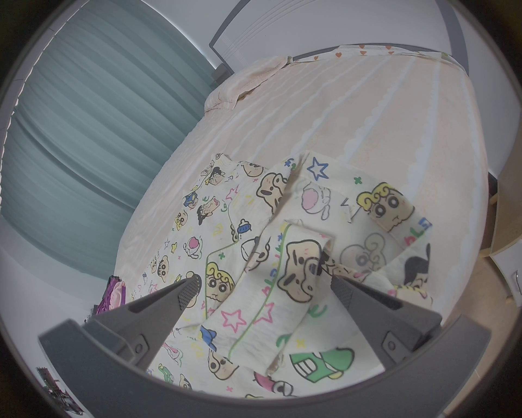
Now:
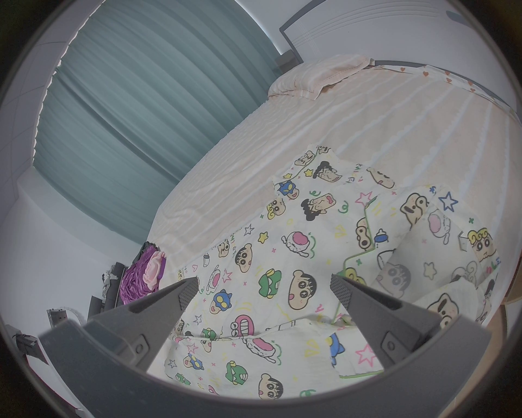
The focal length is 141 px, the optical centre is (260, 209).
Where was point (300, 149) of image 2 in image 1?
[208, 160]
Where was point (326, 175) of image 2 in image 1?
[214, 179]
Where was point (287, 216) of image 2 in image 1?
[188, 225]
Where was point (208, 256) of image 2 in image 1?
[145, 275]
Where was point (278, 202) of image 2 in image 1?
[182, 214]
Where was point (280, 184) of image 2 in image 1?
[186, 197]
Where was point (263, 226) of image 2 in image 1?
[174, 238]
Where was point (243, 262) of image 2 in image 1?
[164, 273]
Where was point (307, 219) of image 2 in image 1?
[199, 223]
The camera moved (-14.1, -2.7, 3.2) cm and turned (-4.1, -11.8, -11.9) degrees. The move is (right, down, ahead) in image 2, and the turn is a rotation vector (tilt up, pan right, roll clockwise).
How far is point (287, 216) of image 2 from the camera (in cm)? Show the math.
Match in image 1: (188, 225)
Lens distortion: too large to triangulate
Estimated depth ≈ 25.9 cm
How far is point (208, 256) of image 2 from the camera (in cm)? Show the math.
Match in image 1: (145, 275)
Lens distortion: too large to triangulate
Estimated depth ≈ 34.1 cm
